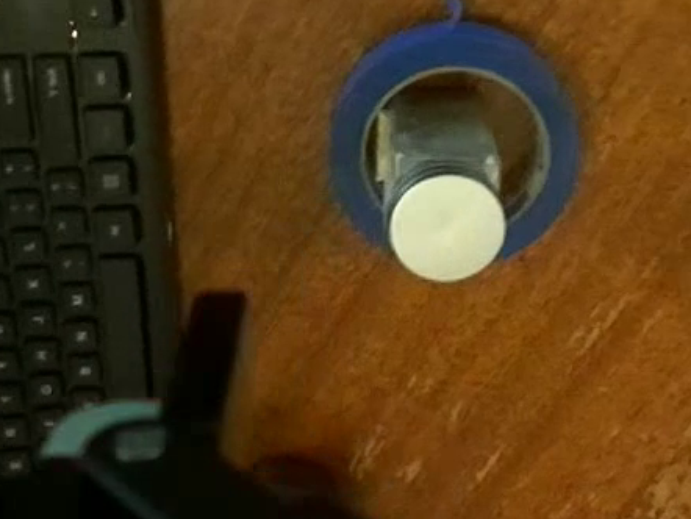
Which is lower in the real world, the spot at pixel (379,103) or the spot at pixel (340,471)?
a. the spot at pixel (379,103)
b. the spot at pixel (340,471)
b
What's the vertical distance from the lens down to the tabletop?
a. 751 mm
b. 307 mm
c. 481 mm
c
